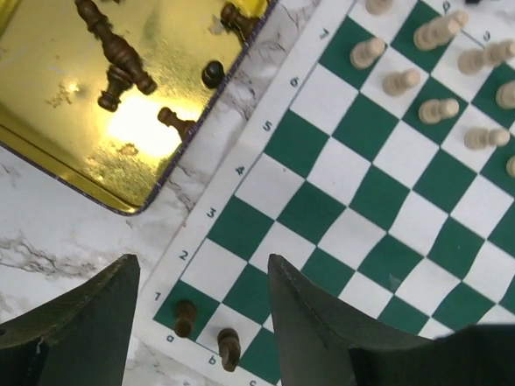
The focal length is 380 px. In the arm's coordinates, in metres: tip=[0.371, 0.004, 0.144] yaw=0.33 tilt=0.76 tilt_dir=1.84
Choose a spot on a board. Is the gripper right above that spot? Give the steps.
Board: at (352, 188)
Spot straight below the gripper: (197, 221)
Error right in the image ≈ 0.113 m
Error up in the image ≈ 0.024 m
Image right, in the arm's axes = (cos(yaw), sin(yaw)) = (cos(0.33), sin(0.33)) = (0.946, 0.324)
Image up, in the arm's axes = (-sin(yaw), cos(yaw)) = (-0.324, 0.946)
Move = error right × image right + error up × image up = 0.113 × (0.946, 0.324) + 0.024 × (-0.324, 0.946) = (0.099, 0.059) m
Goal = tip + move = (0.371, 0.004) + (0.099, 0.059) = (0.470, 0.063) m
Distance to move = √(0.099² + 0.059²) = 0.115 m
Lined up (within 0.02 m)? 0.115 ≥ 0.02, so no
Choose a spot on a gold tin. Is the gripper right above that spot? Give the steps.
Gold tin: at (2, 59)
Spot straight below the gripper: (197, 221)
Error right in the image ≈ -0.128 m
Error up in the image ≈ 0.110 m
Image right, in the arm's axes = (cos(yaw), sin(yaw)) = (cos(0.33), sin(0.33)) = (0.946, 0.324)
Image up, in the arm's axes = (-sin(yaw), cos(yaw)) = (-0.324, 0.946)
Move = error right × image right + error up × image up = -0.128 × (0.946, 0.324) + 0.110 × (-0.324, 0.946) = (-0.157, 0.063) m
Goal = tip + move = (0.371, 0.004) + (-0.157, 0.063) = (0.214, 0.067) m
Distance to move = √((-0.157)² + 0.063²) = 0.169 m
Lined up (within 0.02 m)? 0.169 ≥ 0.02, so no
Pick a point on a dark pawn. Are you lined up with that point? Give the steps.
Dark pawn: at (117, 76)
Spot straight below the gripper: (197, 221)
Error right in the image ≈ -0.051 m
Error up in the image ≈ 0.096 m
Image right, in the arm's axes = (cos(yaw), sin(yaw)) = (cos(0.33), sin(0.33)) = (0.946, 0.324)
Image up, in the arm's axes = (-sin(yaw), cos(yaw)) = (-0.324, 0.946)
Move = error right × image right + error up × image up = -0.051 × (0.946, 0.324) + 0.096 × (-0.324, 0.946) = (-0.079, 0.074) m
Goal = tip + move = (0.371, 0.004) + (-0.079, 0.074) = (0.292, 0.078) m
Distance to move = √((-0.079)² + 0.074²) = 0.108 m
Lined up (within 0.02 m)? 0.108 ≥ 0.02, so no
